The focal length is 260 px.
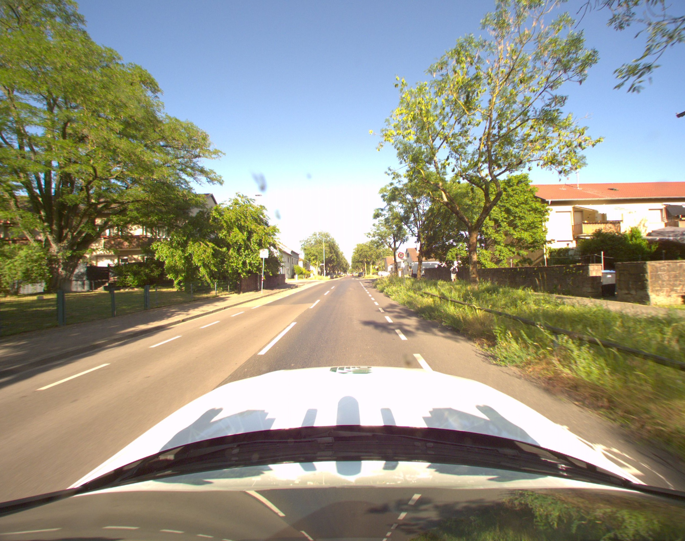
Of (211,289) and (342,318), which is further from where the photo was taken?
(211,289)

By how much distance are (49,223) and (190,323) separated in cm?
1268

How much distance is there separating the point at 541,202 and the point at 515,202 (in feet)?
11.2

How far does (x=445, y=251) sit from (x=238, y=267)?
18.4 metres

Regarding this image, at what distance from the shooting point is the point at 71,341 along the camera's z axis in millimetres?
6372

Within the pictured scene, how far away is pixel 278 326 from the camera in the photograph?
7345mm

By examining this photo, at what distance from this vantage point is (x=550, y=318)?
472 cm

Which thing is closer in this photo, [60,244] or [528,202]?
[60,244]

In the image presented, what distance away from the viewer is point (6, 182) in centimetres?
524

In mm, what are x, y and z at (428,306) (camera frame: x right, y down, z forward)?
(2703, 1229, 8551)

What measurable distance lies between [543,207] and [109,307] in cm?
2975

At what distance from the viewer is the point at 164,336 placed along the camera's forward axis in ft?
22.7

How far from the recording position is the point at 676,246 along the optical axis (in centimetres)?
1902

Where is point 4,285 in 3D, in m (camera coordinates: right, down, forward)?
(-16.27, 0.79, 12.17)

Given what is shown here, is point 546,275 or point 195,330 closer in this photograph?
point 195,330

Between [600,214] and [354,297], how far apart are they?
26.4m

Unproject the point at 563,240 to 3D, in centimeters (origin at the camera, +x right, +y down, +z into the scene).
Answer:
(2043, -266, 2418)

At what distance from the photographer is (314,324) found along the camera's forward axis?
7449 mm

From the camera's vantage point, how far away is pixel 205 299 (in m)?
15.2

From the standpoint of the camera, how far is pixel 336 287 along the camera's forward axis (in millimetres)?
24164

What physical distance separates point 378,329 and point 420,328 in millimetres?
1134

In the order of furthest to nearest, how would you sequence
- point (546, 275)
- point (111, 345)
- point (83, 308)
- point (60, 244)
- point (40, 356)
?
1. point (60, 244)
2. point (546, 275)
3. point (83, 308)
4. point (111, 345)
5. point (40, 356)

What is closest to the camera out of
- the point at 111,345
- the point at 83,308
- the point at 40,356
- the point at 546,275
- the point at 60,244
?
the point at 40,356
